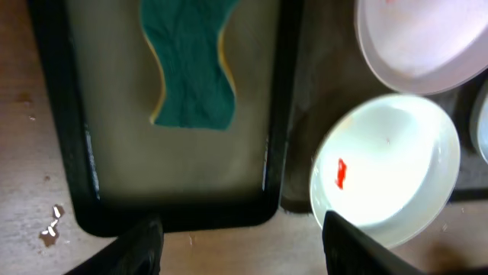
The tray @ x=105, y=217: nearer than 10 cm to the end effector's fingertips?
no
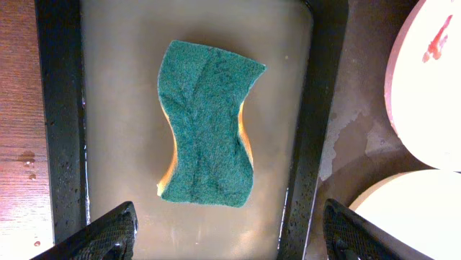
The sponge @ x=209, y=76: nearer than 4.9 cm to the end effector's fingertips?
no
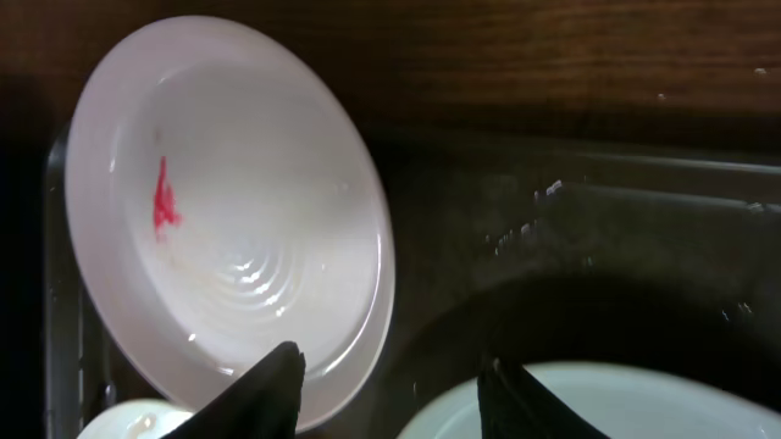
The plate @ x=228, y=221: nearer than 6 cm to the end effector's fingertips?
no
